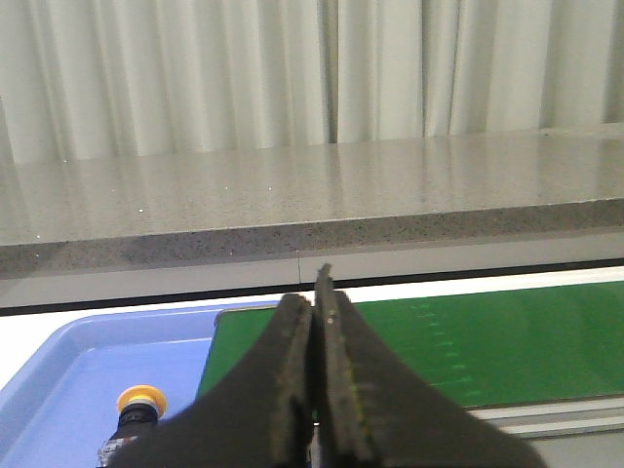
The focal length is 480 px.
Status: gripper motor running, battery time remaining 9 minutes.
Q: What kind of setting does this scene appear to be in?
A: It appears to be indoors, in front of a speckled grey ledge and pale curtains.
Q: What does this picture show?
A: A dark gripper reaches over a blue tray-like area and a green panel, with a speckled grey ledge and pale curtains behind them.
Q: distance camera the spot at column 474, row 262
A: Around 63.2 centimeters
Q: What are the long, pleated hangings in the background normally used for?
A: They are normally used to block light or give privacy.
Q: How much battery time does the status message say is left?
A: 9 minutes
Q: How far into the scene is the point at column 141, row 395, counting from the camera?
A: Around 39.4 centimeters
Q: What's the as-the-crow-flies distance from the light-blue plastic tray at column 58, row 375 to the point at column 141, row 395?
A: Around 13.2 centimeters
